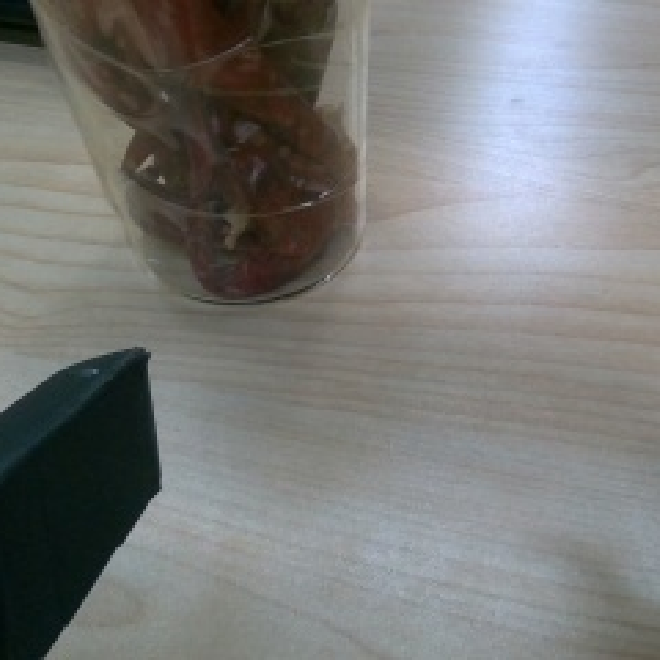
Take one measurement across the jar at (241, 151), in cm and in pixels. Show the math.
Actual span ≈ 6.1 cm
Edges: (89, 151), (364, 151)
Span in the image = 364 - 89 = 275 px
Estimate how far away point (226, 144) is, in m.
0.119
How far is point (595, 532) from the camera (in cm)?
11.8
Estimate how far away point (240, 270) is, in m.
0.144
